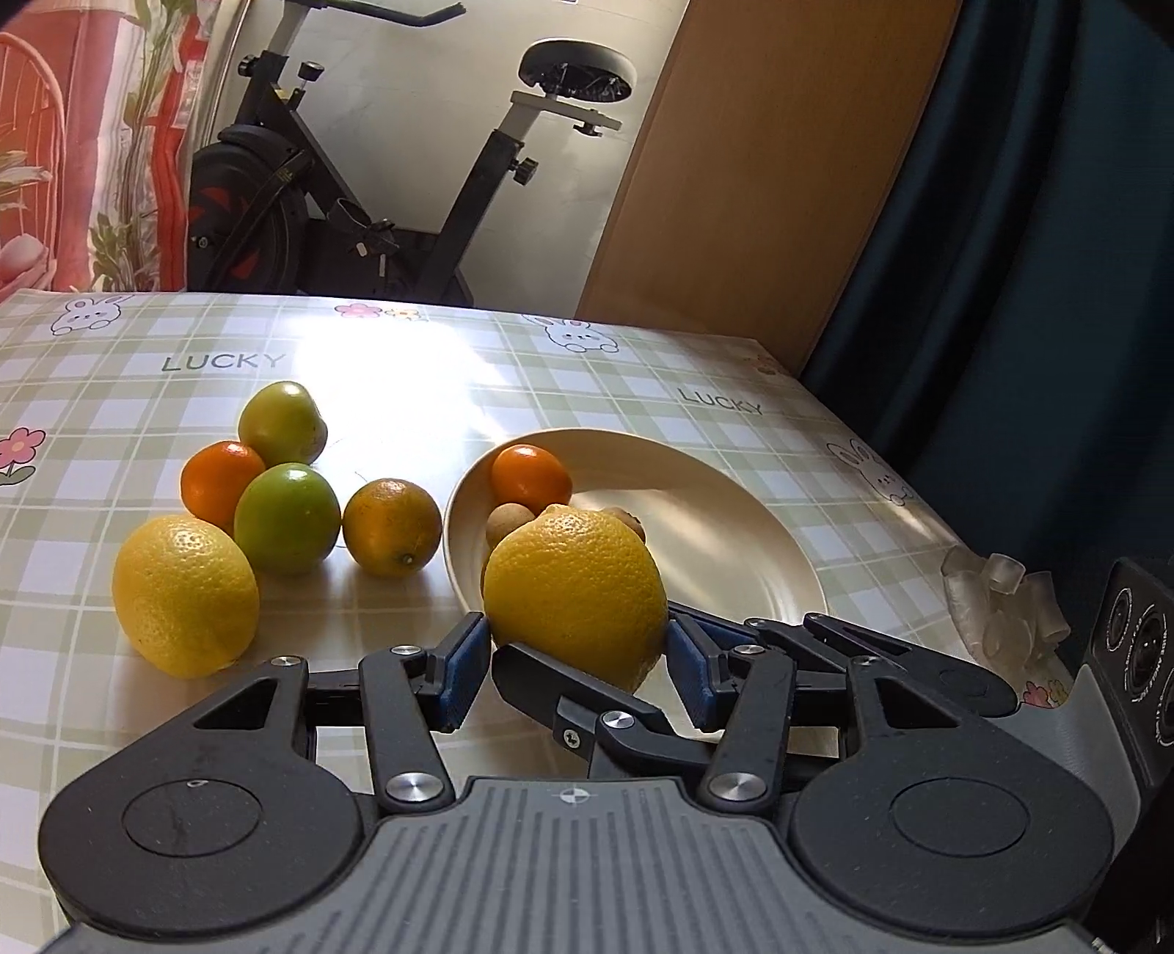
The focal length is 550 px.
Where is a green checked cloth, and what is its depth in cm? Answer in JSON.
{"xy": [116, 389], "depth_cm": 25.6}
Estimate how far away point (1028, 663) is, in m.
0.296
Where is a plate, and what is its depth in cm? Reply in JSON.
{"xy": [723, 555], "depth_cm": 30.4}
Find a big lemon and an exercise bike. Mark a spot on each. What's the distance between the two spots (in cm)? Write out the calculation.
Big lemon: at (572, 584), depth ≈ 13.4 cm
Exercise bike: at (254, 240), depth ≈ 93.9 cm
Difference across the image ≈ 89.1 cm
Depth difference = 93.9 - 13.4 = 80.5 cm
Distance = sqrt(difference across the image^2 + depth difference^2) = sqrt(89.1^2 + 80.5^2) = 120.1 cm
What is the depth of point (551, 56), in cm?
64.2
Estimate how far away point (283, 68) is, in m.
0.748
